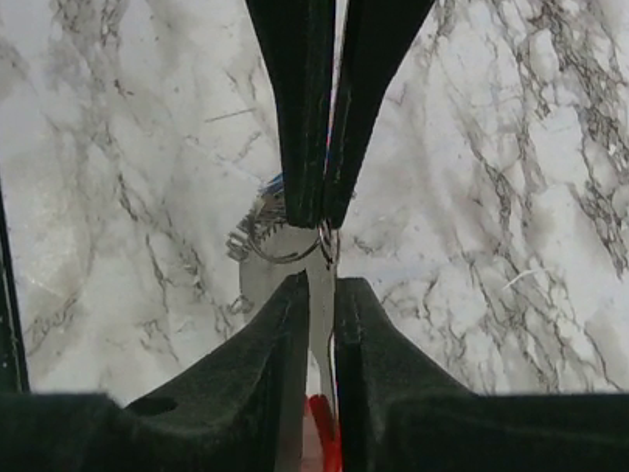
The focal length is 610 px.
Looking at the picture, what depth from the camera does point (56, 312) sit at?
0.356 meters

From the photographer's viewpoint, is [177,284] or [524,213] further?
[524,213]

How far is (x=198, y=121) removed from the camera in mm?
384

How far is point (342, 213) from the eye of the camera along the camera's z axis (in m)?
0.143

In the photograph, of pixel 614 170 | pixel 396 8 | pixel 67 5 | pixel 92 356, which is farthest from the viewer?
pixel 614 170

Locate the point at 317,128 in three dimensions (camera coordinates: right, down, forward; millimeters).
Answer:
(1, -22, 124)

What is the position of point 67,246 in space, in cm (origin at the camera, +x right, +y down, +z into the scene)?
(-14.3, 0.5, 36.2)

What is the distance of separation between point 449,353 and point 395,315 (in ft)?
0.138

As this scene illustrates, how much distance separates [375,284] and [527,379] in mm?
116

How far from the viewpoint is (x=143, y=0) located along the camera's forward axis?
391 mm

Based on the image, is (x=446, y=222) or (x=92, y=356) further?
(x=446, y=222)

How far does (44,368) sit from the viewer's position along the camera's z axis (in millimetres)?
351

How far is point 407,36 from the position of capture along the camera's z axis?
106 mm

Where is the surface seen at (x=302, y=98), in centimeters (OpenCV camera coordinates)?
(-0.2, -2.6, 11.7)

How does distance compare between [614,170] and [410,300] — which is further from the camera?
[614,170]

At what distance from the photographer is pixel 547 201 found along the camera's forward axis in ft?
1.340

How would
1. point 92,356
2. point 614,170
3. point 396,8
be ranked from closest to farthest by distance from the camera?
point 396,8
point 92,356
point 614,170

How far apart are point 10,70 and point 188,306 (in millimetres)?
179

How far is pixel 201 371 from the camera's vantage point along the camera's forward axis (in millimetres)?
90

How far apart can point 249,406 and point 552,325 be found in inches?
14.26

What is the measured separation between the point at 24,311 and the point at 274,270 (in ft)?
0.807

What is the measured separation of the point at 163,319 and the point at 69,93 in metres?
0.148

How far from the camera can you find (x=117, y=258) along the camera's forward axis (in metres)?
0.365
